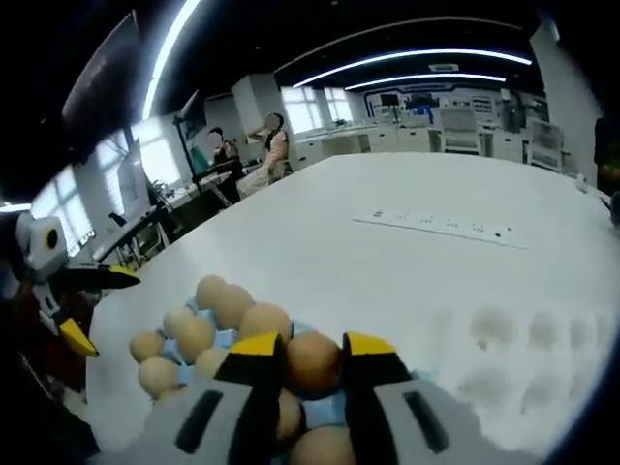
Which of the two, point x=169, y=382 or point x=446, y=168, is further from the camera? -> point x=446, y=168
When you look at this picture and think about how far things are from the camera, which would you say is nearer, point x=365, y=221 or the brown oval egg at x=313, y=363? -> brown oval egg at x=313, y=363
Which object lies further away from the lens, point x=249, y=182 or point x=332, y=105? -> point x=332, y=105
Let me know the depth of point x=278, y=327. Measure in centimeters. Round it. Leave out the unit. -> 13
Compute the depth of point x=280, y=244 in camera coordinates. Measure in centimeters. Round it. Leave out the unit. -> 33
Not the pixel distance, the real one: how far is the brown oval egg at x=313, y=363 from point x=280, y=244 (centimeters)? Round it. Leave out the unit. -> 25
